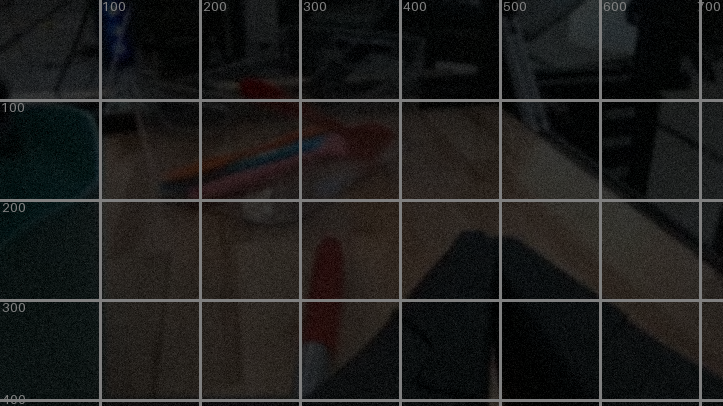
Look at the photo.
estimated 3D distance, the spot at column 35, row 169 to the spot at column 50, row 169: 0.008 meters
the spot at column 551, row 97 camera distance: 0.799 meters
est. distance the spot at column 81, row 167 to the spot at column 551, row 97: 0.600 meters
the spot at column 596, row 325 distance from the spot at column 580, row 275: 0.390 meters
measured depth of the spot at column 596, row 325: 0.073 meters
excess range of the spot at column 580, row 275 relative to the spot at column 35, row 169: 0.088 meters
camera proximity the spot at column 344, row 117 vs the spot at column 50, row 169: the spot at column 50, row 169
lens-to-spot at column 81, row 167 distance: 0.343 meters
